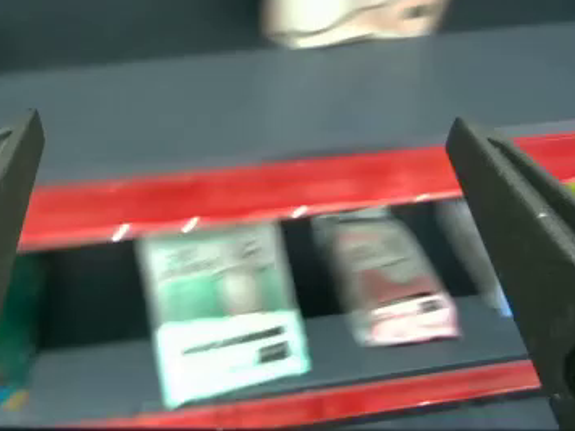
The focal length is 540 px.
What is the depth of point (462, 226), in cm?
79.9
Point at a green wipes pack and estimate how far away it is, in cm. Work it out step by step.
Position in the image: (215, 270)
Opposite edges: (153, 323), (293, 297)
Span in the image = sqrt((293 - 153)**2 + (323 - 297)**2) = 142 px
Physical span ~ 17.4 cm
Depth = focal length * physical span / span in the image = 540 * 17.4 / 142 = 66.2 cm
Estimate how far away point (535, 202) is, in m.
0.10
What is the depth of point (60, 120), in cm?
40.8
